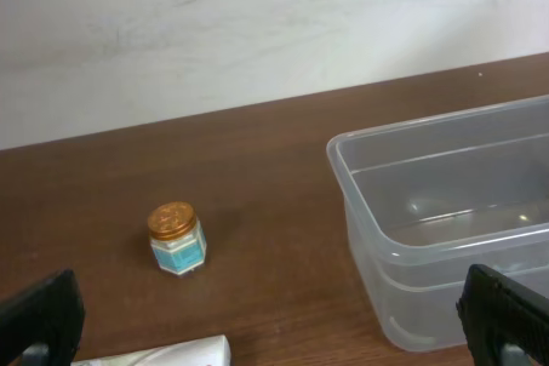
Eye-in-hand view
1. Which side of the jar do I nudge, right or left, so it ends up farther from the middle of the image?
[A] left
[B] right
[B] right
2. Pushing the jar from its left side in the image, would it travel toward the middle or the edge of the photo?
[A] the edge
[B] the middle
[B] the middle
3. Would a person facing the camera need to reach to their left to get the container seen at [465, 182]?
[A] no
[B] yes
[B] yes
